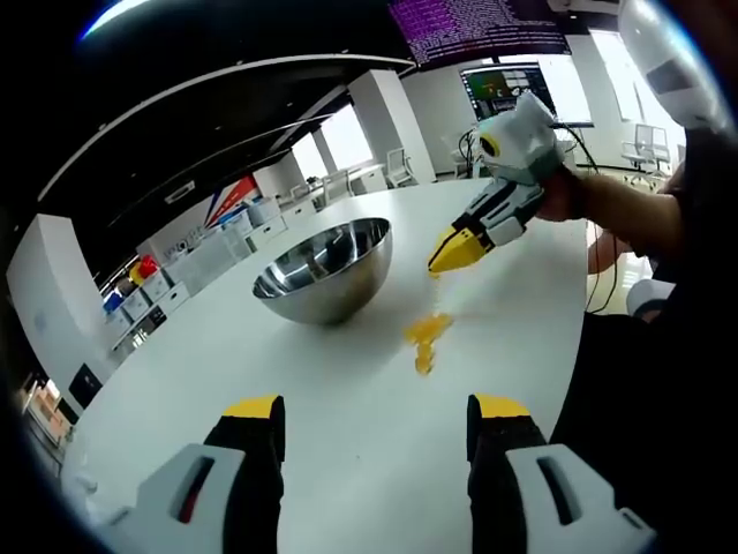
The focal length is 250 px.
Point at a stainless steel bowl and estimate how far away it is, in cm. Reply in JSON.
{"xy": [318, 283], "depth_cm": 23.4}
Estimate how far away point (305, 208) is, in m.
2.562
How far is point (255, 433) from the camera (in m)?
0.070
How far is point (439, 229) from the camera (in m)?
0.475
